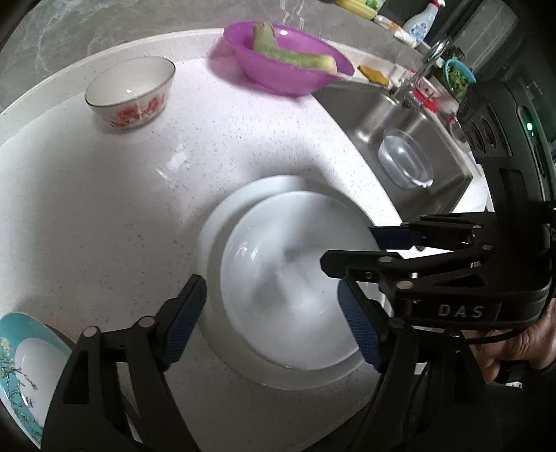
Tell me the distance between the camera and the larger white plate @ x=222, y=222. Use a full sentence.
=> The image puts the larger white plate @ x=222, y=222 at a depth of 13.9 centimeters.
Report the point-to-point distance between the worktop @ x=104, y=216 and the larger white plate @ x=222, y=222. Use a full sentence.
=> The distance of the worktop @ x=104, y=216 from the larger white plate @ x=222, y=222 is about 17.2 centimeters.
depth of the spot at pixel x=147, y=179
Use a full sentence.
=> From the lens, the spot at pixel x=147, y=179 is about 22.4 centimeters away.
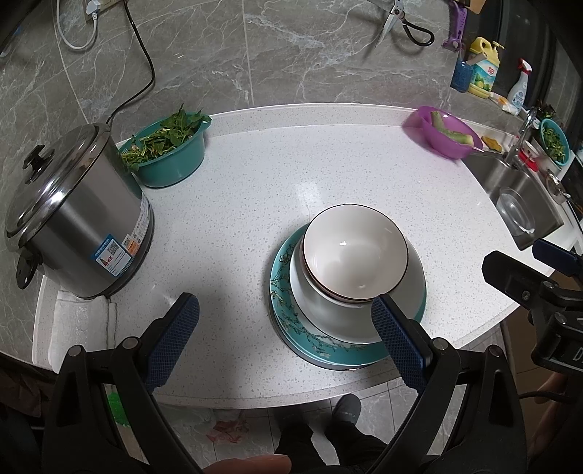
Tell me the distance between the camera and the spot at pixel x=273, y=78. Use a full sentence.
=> The image puts the spot at pixel x=273, y=78 at a depth of 45.3 centimeters.
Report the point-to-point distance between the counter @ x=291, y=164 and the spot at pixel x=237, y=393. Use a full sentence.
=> The distance of the counter @ x=291, y=164 from the spot at pixel x=237, y=393 is about 37.8 centimeters.
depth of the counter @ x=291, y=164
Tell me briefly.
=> From the lens, the counter @ x=291, y=164 is about 40.8 centimeters away.
